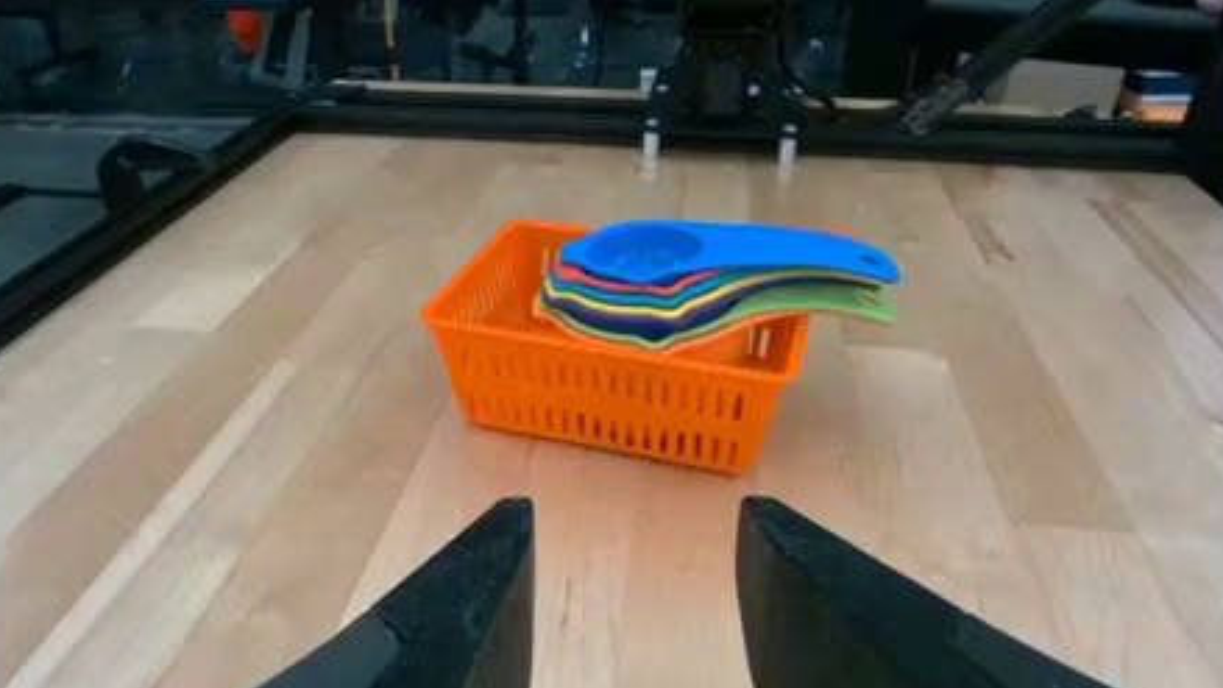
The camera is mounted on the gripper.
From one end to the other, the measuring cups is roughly 13.9 centimetres.
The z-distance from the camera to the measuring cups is 35.2 centimetres.
